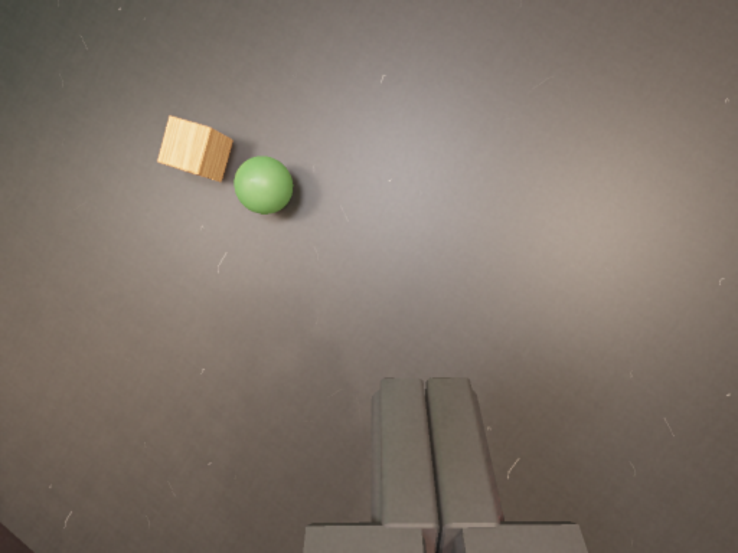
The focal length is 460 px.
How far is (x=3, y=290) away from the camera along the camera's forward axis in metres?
0.386

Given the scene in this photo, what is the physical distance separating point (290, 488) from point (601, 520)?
216 mm

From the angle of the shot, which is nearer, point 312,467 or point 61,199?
point 312,467

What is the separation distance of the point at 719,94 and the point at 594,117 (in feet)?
0.238

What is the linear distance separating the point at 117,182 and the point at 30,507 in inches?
11.21

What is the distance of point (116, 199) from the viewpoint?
0.363 metres

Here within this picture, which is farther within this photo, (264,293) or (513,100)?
(264,293)

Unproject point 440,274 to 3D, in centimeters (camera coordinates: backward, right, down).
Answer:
(-31.7, 4.9, -0.2)

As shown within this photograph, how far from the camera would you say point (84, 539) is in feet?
1.238

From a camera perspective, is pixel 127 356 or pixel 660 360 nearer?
pixel 660 360

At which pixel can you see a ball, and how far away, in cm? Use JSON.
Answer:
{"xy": [263, 185], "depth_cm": 29.9}

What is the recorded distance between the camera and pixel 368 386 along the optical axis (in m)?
0.329

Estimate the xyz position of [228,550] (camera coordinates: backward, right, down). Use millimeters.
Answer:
(-353, -108, 212)

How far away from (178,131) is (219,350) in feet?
0.529

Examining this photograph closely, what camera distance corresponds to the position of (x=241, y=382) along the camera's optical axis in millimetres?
347

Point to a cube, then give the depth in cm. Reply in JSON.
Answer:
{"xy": [195, 149], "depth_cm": 31.3}

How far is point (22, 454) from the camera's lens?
387mm

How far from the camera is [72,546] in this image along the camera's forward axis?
380 mm

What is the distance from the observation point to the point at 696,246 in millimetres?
287
